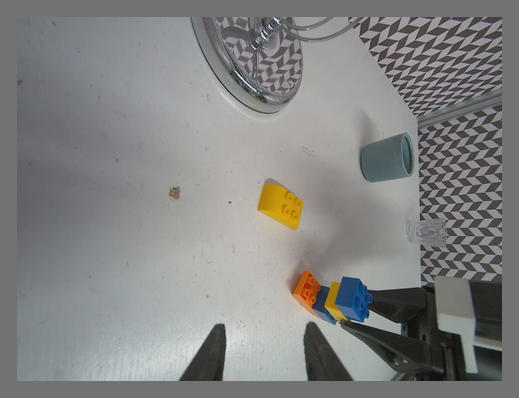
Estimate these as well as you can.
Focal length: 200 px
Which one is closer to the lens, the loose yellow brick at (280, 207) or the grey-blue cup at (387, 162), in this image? the loose yellow brick
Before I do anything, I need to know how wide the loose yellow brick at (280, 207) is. 3.6 cm
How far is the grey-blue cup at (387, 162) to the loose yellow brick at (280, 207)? 27.2 cm
